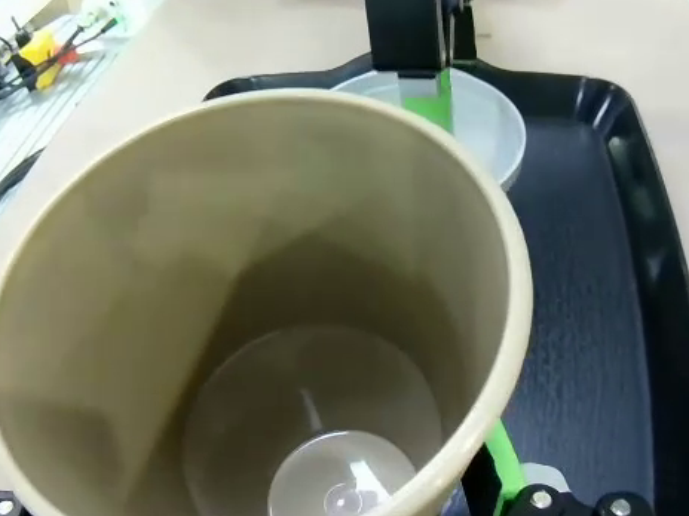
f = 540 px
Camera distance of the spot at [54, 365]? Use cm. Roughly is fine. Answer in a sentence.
The spot at [54, 365] lies at roughly 9 cm from the camera.
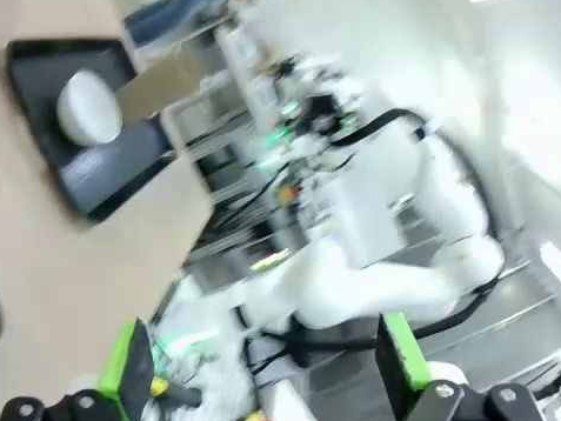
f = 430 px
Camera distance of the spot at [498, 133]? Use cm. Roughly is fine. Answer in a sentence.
The spot at [498, 133] lies at roughly 368 cm from the camera.
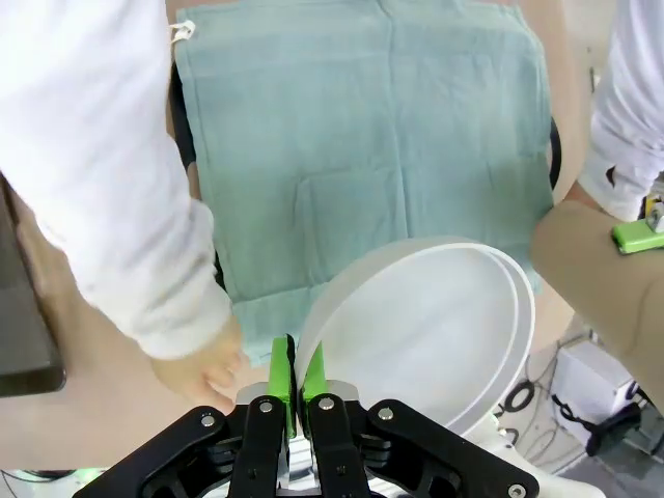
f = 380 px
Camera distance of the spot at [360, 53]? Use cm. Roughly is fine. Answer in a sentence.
The spot at [360, 53] lies at roughly 32 cm from the camera.
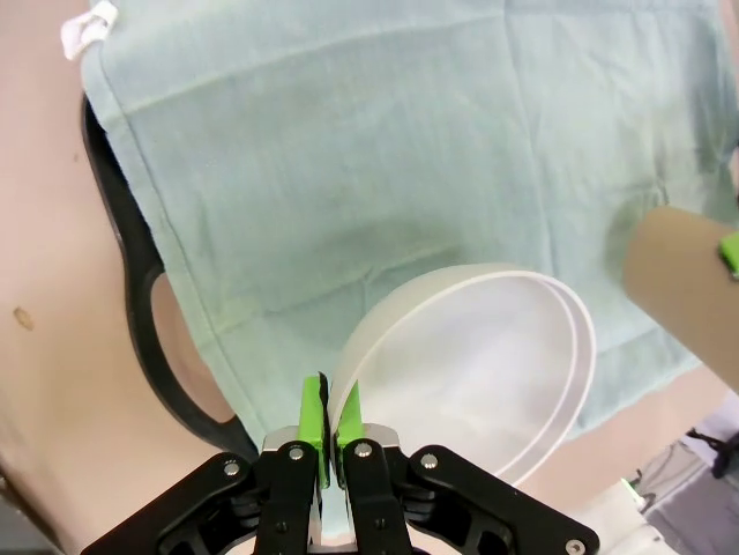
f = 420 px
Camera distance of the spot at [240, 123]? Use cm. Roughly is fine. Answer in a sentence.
The spot at [240, 123] lies at roughly 17 cm from the camera.
